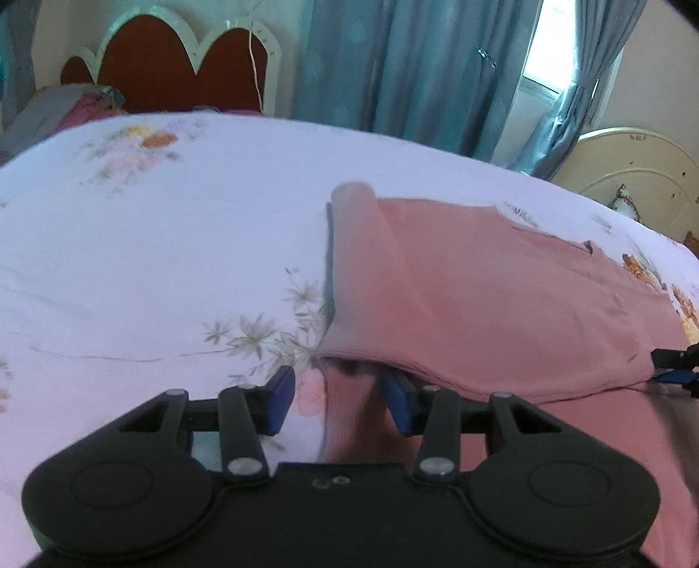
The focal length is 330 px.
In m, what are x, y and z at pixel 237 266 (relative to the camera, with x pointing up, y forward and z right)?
(0.024, 0.239, -0.080)

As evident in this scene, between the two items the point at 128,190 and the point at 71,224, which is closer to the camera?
the point at 71,224

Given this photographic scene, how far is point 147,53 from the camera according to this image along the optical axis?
102.6 cm

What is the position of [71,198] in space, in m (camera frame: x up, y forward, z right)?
(0.118, 0.275, -0.324)

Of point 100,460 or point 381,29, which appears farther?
point 381,29

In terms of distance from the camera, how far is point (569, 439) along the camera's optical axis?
60mm

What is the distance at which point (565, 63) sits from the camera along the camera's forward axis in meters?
0.853

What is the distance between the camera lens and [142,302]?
0.655 ft

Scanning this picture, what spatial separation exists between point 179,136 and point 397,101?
39.68 inches

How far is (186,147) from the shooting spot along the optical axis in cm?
39.0

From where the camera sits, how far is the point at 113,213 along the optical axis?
0.265 m

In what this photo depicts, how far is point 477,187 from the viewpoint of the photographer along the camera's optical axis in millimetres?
420

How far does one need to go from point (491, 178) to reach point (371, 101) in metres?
0.935

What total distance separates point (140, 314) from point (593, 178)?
172.5 cm

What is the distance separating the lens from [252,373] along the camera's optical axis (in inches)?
7.03

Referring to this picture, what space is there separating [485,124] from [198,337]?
4.330 feet

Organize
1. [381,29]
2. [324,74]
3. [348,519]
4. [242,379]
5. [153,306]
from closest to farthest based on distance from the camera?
[348,519]
[242,379]
[153,306]
[381,29]
[324,74]

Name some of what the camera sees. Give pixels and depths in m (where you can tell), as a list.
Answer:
- cream footboard [633,174]
- floral sheet [153,244]: 0.242 m
